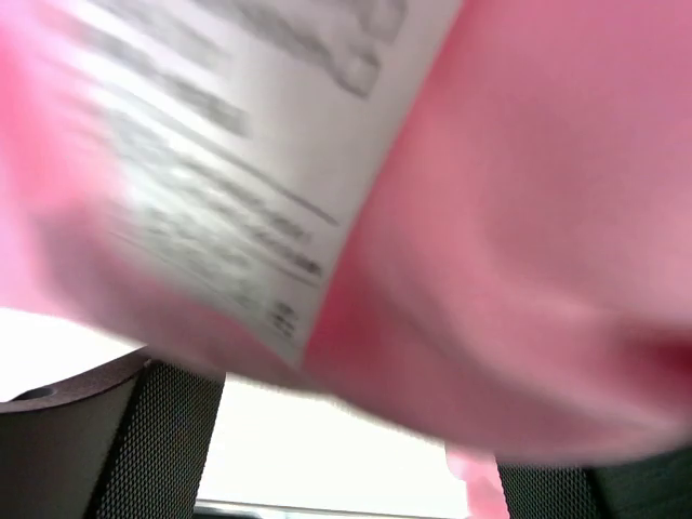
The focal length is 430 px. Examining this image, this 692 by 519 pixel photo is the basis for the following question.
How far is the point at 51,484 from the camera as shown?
6.4 cm

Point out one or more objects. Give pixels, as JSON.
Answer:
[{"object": "white label", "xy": [238, 162]}]

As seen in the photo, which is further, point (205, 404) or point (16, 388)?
point (16, 388)

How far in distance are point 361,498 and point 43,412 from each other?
298 millimetres

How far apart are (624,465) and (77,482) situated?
86mm

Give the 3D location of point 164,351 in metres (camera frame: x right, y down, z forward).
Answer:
(-0.044, 0.021, 0.099)

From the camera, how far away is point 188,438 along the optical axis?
0.109 metres

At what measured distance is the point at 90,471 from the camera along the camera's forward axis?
7.0 centimetres

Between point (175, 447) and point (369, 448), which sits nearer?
point (175, 447)

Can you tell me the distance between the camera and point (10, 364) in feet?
0.882

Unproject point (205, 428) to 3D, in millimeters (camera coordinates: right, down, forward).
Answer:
(-42, 48, 121)

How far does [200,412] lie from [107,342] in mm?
180

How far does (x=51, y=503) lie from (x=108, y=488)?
0.45 inches

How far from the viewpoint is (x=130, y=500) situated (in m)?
0.082

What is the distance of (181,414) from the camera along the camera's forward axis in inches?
4.12

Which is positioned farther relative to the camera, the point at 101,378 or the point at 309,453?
the point at 309,453

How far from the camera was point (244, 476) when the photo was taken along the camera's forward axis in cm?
30.4

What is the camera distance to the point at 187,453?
0.355ft
